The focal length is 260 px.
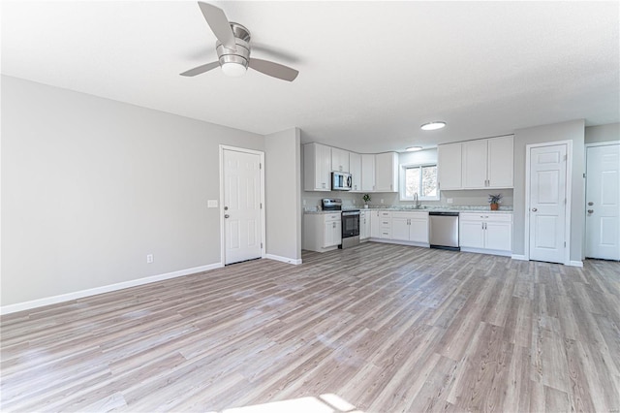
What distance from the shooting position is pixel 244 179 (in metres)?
4.85

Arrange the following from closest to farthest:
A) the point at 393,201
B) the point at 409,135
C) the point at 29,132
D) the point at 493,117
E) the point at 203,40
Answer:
the point at 203,40, the point at 29,132, the point at 493,117, the point at 409,135, the point at 393,201

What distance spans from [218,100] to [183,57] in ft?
3.24

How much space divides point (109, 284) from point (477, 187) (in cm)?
676

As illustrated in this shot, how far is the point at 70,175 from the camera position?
10.0ft

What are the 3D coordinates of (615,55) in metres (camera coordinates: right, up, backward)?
(2.78, 1.37, -2.35)

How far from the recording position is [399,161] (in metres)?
7.16

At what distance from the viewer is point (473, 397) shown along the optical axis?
152 centimetres

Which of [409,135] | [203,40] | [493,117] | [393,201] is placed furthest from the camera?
[393,201]

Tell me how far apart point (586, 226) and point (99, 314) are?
7638mm

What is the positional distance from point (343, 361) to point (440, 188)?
5285 millimetres

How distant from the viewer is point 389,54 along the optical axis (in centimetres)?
235

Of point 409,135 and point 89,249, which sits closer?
point 89,249

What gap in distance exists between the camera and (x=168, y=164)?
384 cm

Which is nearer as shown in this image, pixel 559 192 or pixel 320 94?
pixel 320 94

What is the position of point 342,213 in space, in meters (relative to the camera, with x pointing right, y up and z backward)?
(0.77, -0.17, -6.15)

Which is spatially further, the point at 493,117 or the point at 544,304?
the point at 493,117

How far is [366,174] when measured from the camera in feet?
23.9

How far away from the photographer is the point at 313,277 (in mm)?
3871

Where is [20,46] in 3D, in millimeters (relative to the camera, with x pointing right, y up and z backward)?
(-2462, 1365, -2199)

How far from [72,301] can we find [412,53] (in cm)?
448

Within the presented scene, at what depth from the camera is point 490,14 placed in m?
1.83

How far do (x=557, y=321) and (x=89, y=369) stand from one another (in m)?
3.92
